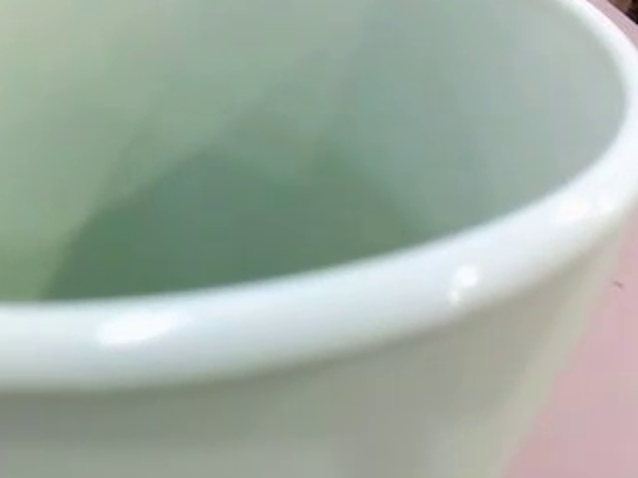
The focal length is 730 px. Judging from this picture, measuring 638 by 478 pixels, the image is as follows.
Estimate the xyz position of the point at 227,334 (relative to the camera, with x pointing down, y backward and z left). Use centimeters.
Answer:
(0.5, -4.0, 0.5)

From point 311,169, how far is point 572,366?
0.170m

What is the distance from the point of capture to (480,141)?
0.097 metres

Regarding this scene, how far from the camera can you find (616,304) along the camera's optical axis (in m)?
0.277

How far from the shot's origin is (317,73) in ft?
0.365

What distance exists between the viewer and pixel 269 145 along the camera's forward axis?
0.117m

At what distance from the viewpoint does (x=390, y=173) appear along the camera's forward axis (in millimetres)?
110

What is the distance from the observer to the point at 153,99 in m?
0.114

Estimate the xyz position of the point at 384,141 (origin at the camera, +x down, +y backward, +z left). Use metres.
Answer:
(-0.015, -0.110, -0.010)

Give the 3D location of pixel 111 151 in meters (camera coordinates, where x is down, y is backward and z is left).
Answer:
(-0.015, -0.115, 0.033)

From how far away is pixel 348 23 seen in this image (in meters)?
0.106

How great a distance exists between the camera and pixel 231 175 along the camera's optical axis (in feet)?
0.394

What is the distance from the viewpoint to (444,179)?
10.3 centimetres

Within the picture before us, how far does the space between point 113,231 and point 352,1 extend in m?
0.055
